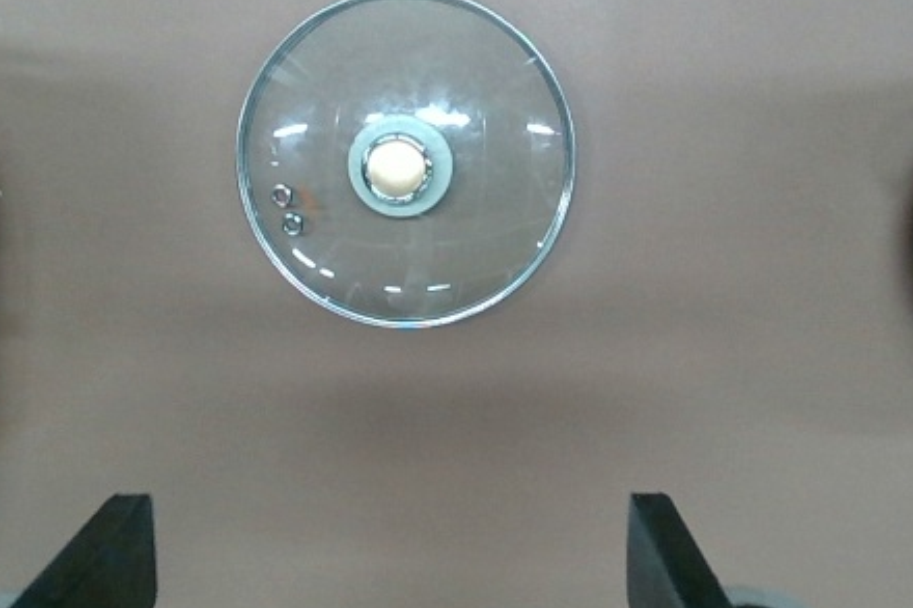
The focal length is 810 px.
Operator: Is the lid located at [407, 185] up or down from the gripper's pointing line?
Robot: up
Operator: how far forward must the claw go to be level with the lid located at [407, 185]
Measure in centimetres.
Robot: 35.9cm
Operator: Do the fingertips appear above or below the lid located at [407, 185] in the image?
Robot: below
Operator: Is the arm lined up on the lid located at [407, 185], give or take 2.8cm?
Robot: no
